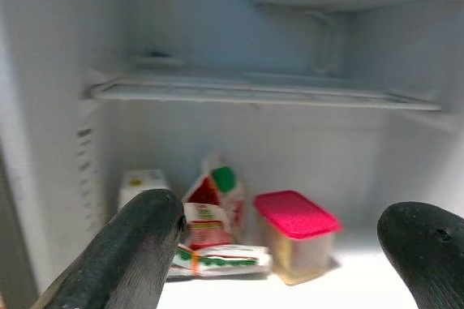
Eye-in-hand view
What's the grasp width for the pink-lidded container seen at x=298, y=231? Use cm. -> About 8.5 centimeters.
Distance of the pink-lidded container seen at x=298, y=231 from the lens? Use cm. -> About 32.4 centimeters.
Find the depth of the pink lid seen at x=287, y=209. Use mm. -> About 363 millimeters.
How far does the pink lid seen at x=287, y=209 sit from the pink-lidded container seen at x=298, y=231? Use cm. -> About 4.3 centimeters.
